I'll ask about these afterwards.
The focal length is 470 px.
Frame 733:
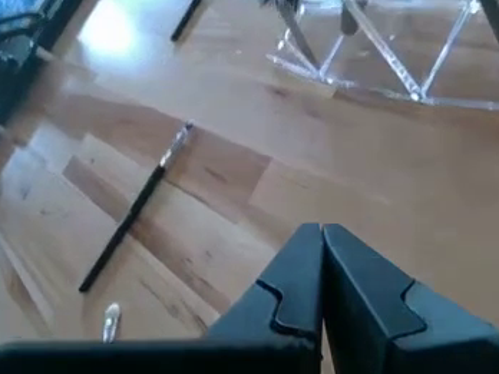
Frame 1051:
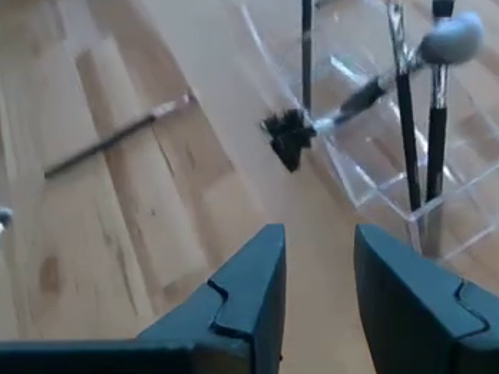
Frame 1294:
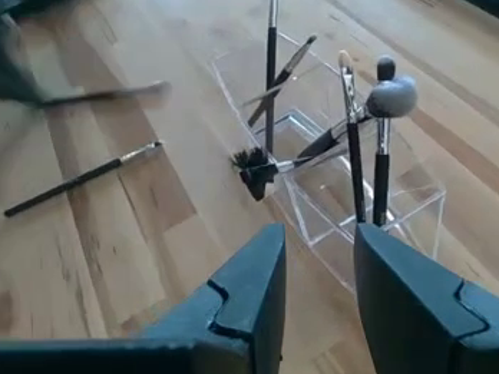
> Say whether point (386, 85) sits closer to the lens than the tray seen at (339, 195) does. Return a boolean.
True
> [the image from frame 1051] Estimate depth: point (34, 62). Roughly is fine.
0.49 m.
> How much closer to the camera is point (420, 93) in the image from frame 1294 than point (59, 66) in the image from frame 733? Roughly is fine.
0.18 m.
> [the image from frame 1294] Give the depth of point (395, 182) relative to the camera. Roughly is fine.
0.33 m.
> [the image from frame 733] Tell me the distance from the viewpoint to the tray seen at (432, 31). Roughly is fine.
0.23 m.
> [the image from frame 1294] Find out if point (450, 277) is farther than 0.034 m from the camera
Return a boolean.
True
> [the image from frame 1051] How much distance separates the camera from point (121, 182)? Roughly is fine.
0.37 m.
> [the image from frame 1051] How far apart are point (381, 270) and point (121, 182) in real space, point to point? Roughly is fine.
0.31 m.
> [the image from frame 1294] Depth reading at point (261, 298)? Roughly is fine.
0.07 m.
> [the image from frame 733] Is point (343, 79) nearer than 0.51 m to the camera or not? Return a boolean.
True
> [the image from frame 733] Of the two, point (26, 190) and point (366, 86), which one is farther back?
Point (26, 190).
